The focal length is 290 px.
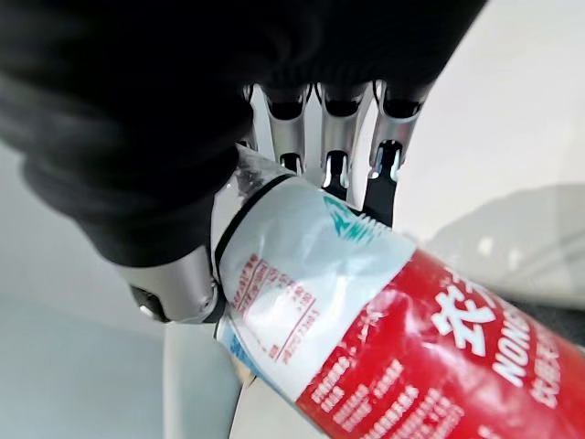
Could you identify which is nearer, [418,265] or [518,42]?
[418,265]

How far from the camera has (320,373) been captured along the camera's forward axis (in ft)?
0.254

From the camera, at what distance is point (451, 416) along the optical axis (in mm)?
70

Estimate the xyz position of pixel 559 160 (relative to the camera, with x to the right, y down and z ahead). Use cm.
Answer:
(17.2, -4.5, 17.7)

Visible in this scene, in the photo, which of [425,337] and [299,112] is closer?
[425,337]

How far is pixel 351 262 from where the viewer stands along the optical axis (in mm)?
84

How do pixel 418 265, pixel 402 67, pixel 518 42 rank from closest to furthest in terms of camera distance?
pixel 402 67 → pixel 418 265 → pixel 518 42

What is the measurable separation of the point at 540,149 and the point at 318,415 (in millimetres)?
224

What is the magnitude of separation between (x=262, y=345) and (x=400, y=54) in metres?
0.082

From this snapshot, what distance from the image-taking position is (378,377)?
74 millimetres

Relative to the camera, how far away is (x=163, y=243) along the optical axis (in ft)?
0.205

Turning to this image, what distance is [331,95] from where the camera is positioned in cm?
11.6

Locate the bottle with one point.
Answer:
(384, 312)

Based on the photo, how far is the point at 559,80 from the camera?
0.200 metres

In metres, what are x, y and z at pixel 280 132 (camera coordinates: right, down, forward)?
(0.000, -0.049, 0.140)

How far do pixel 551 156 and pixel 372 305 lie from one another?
0.193 meters

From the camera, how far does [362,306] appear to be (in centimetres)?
7.8

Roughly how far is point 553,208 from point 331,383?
0.180 metres
